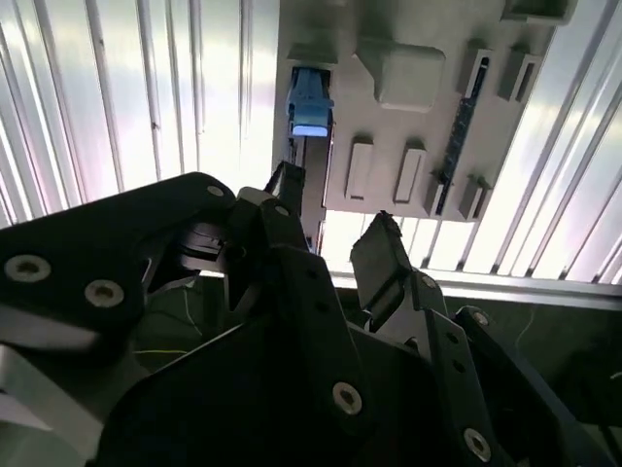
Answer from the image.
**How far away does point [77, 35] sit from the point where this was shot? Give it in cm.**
30.9 cm.

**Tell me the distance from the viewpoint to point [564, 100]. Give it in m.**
Somewhere near 0.331 m.

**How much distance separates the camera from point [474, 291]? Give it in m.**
0.443 m, roughly.

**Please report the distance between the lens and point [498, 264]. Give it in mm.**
Roughly 426 mm.

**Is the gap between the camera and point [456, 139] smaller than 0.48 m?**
yes

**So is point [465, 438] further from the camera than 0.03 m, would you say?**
yes

